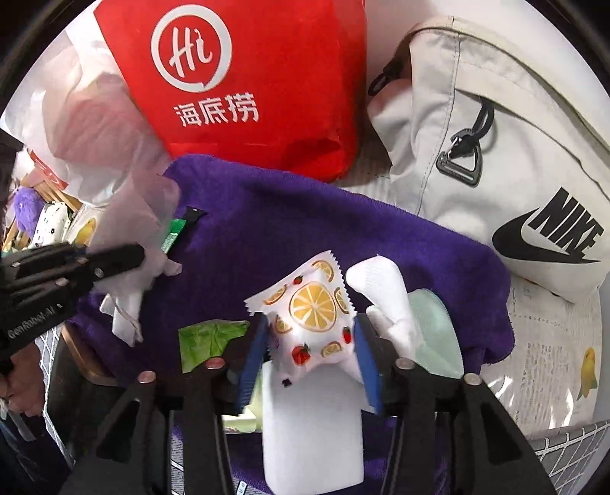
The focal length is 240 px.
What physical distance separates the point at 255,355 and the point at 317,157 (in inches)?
6.44

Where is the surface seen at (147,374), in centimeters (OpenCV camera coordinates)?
(-6.1, 4.3, 6.4)

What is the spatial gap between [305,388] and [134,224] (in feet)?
0.457

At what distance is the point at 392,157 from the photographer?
0.187m

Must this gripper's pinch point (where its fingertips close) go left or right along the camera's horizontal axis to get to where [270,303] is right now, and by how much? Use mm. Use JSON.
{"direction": "left", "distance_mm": 23}

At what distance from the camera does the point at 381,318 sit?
109mm

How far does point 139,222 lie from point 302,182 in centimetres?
12.7

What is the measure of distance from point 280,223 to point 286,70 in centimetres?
12.7

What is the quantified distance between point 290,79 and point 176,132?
0.151 metres

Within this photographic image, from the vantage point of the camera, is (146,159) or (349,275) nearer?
(349,275)

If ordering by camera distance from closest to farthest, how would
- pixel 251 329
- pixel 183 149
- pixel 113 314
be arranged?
pixel 251 329 < pixel 113 314 < pixel 183 149

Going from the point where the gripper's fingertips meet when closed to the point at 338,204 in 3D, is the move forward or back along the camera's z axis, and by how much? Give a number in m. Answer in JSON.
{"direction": "forward", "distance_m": 0.048}

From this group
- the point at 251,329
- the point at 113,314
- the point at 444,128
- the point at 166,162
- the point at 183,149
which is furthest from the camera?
the point at 166,162

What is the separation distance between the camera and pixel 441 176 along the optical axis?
138 millimetres

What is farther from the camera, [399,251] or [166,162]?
[166,162]

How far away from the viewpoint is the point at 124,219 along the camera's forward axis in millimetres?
110

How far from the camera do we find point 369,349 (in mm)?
87

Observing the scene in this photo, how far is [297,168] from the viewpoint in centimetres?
20.2

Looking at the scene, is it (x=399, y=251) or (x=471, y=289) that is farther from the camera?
(x=399, y=251)

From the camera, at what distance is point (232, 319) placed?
0.168m

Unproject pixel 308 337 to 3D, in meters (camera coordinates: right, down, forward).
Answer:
(-0.001, 0.038, 0.110)

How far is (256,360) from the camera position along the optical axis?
8.8 cm

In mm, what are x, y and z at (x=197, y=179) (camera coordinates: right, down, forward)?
(-122, -86, 223)

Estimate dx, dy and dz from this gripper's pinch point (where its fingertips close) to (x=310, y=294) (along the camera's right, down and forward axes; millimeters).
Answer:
(-1, -18, -11)

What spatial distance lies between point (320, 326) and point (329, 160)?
14.2 centimetres

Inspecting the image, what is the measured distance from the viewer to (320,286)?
12.1cm

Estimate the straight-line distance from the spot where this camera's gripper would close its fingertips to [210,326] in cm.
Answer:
6.9
